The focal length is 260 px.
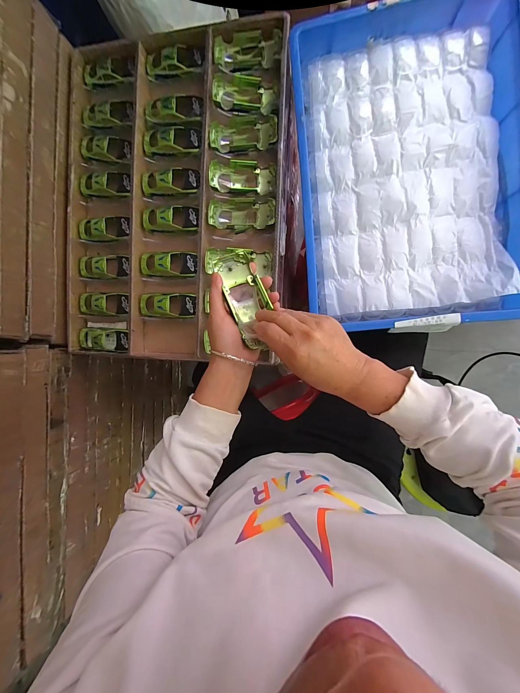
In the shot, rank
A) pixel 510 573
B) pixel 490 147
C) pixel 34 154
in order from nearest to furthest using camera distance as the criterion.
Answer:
1. pixel 510 573
2. pixel 490 147
3. pixel 34 154

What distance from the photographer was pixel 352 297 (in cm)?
48.1

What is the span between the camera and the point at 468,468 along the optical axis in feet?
0.846

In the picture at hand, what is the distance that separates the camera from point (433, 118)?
46.4 centimetres

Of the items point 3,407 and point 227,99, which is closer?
point 3,407

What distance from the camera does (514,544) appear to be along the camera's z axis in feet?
0.713

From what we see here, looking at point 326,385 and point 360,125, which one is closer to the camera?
point 326,385

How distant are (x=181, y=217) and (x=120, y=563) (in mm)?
552

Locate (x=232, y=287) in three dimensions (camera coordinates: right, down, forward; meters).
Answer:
(-0.038, -0.083, 0.363)

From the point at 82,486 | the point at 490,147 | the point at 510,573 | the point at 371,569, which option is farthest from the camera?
the point at 82,486

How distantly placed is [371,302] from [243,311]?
0.813ft

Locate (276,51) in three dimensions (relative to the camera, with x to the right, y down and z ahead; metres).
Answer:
(0.033, -0.578, 0.507)

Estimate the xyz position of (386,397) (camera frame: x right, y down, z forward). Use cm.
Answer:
(13.5, 5.5, 27.7)

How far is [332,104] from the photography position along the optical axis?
497 mm

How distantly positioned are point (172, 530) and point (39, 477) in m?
0.446

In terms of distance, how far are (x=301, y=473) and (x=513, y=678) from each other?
21.2 centimetres

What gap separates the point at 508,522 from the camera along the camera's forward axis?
0.746 ft

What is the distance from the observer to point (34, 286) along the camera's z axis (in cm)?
50.8

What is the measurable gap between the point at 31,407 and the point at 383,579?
628 mm

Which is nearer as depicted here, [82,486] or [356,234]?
[356,234]

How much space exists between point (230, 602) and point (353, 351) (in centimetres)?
24.6

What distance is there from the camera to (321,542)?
8.57 inches

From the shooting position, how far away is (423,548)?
7.32 inches
